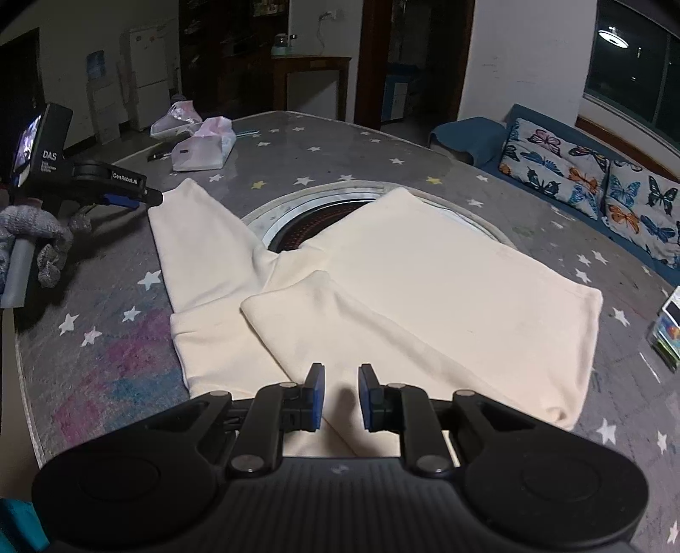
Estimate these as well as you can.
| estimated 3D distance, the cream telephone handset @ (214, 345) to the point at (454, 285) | Can't see any cream telephone handset |
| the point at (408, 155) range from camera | 51.5 cm |
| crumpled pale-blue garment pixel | Not in frame |
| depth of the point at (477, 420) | 7.0 cm |
